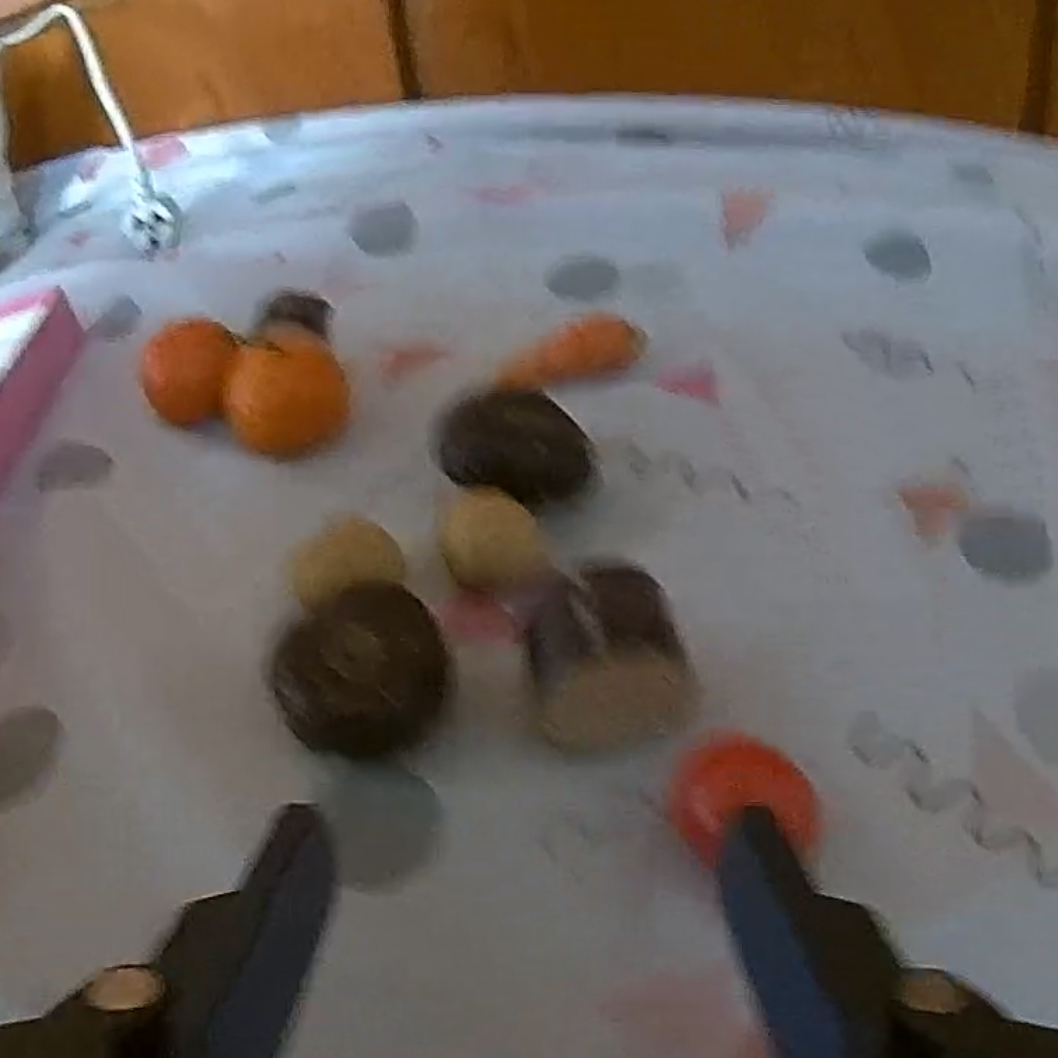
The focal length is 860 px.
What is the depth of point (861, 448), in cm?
25.7
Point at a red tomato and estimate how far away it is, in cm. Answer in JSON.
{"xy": [725, 773], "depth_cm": 15.8}
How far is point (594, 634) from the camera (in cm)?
17.1
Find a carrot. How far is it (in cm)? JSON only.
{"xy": [594, 343], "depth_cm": 28.6}
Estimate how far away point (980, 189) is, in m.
0.378
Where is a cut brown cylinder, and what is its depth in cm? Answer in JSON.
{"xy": [609, 672], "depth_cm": 16.9}
